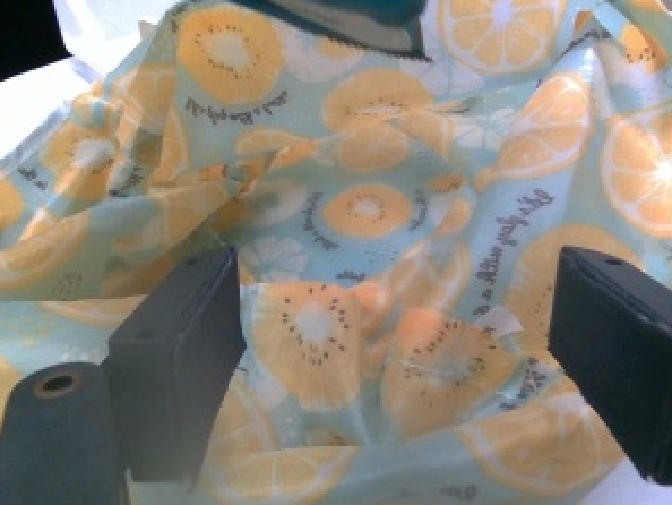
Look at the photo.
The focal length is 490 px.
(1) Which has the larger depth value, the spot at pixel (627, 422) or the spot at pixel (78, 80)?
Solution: the spot at pixel (78, 80)
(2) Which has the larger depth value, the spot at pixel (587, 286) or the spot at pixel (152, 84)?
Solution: the spot at pixel (152, 84)
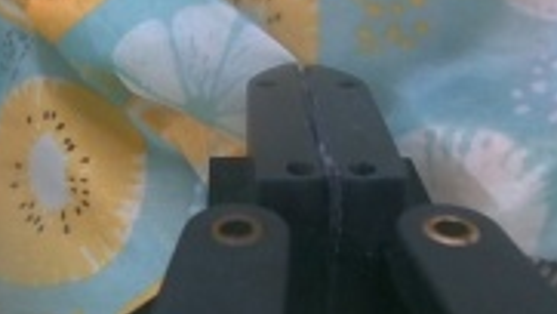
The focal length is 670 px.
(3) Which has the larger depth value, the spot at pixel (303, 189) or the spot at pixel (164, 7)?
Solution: the spot at pixel (164, 7)
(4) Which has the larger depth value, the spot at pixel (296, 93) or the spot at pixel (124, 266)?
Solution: the spot at pixel (124, 266)
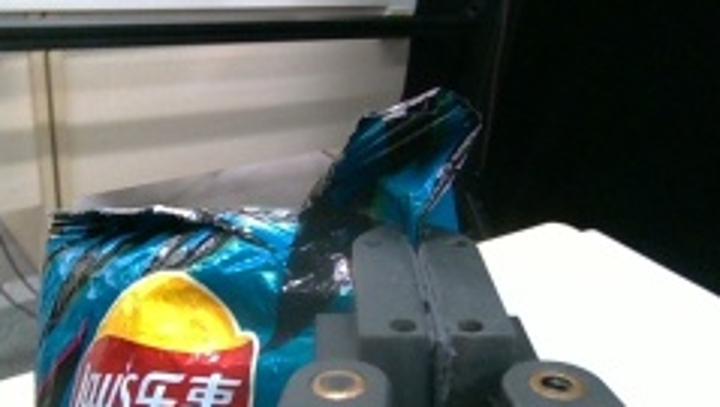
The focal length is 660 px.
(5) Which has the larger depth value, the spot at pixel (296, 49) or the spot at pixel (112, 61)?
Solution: the spot at pixel (296, 49)
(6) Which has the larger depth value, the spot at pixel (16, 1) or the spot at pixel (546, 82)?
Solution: the spot at pixel (546, 82)
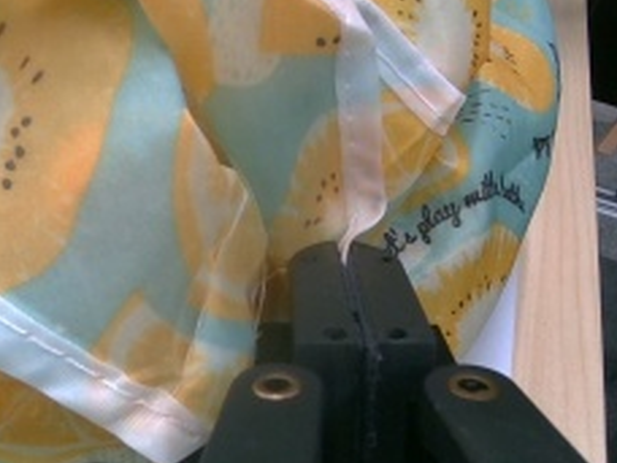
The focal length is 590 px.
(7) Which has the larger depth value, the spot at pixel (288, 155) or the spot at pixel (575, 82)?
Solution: the spot at pixel (575, 82)
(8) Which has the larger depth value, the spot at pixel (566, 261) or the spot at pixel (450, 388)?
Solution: the spot at pixel (566, 261)
